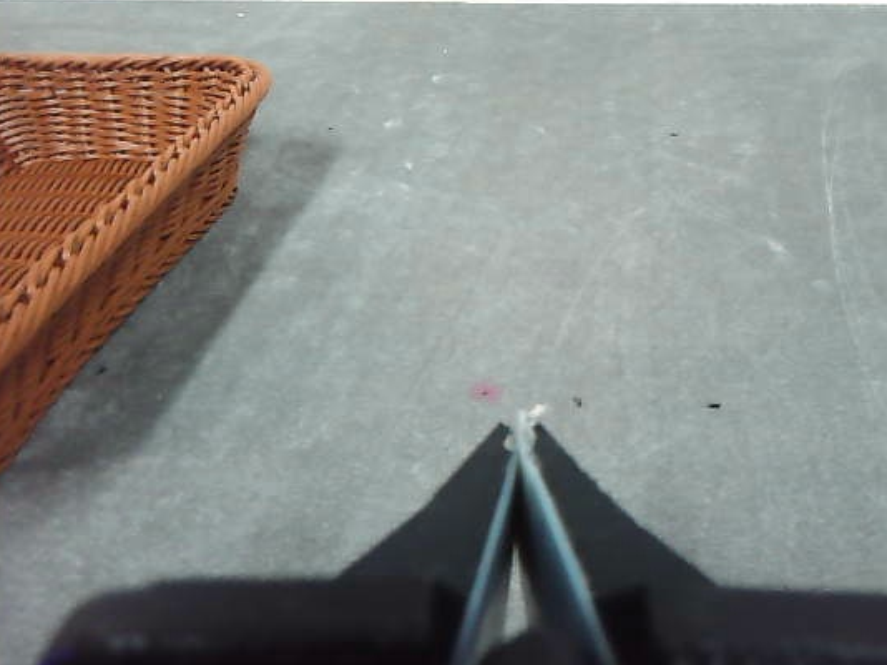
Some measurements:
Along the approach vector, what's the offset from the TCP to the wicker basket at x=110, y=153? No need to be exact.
I'd say 32 cm.
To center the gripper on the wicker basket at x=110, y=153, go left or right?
Pretty sure it's left.
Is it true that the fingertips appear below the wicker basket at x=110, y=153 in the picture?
Yes.
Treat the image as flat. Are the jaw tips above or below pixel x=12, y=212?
The jaw tips appear below pixel x=12, y=212 in the image.
